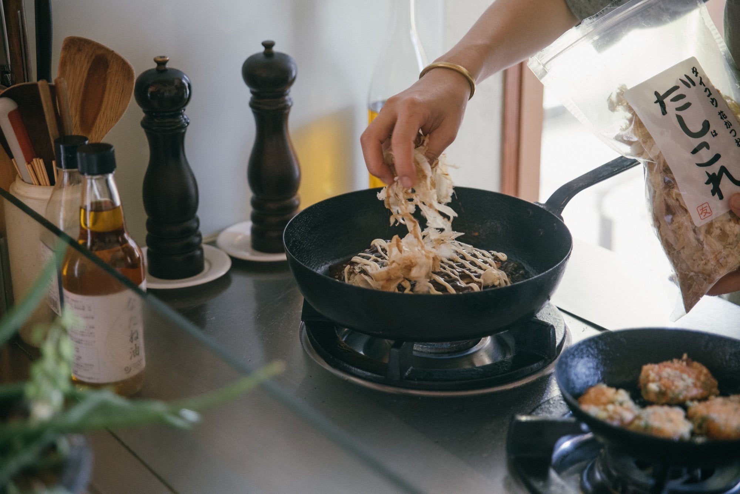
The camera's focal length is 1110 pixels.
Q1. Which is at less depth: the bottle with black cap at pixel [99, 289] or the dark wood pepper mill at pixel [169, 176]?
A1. the bottle with black cap

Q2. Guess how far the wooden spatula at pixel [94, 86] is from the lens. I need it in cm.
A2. 104.3 centimetres

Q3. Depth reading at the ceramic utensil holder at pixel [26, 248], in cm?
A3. 91.4 centimetres

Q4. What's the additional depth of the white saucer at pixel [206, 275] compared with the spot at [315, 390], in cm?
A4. 23.1 centimetres

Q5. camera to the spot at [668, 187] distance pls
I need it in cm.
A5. 103.7 centimetres

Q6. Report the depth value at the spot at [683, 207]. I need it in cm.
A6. 102.8 centimetres

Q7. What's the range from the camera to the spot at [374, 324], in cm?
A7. 91.9 centimetres

